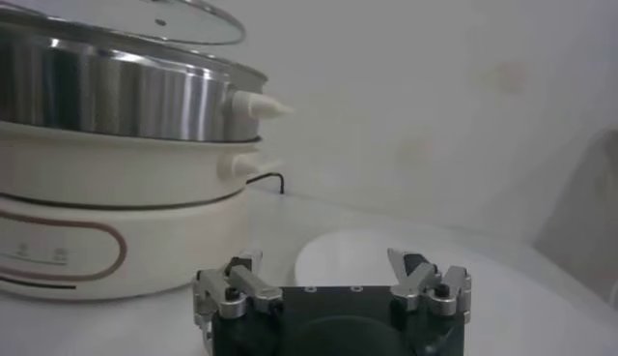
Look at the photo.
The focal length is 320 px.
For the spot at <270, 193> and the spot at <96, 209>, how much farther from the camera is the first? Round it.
46 cm.
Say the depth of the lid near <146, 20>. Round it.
68 cm.
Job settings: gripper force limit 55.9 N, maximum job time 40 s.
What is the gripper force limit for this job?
55.9 N
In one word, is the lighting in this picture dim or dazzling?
dim
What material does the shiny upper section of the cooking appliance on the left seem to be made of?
polished metal
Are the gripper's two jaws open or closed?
open, jaws wide apart
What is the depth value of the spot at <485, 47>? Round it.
62 cm.
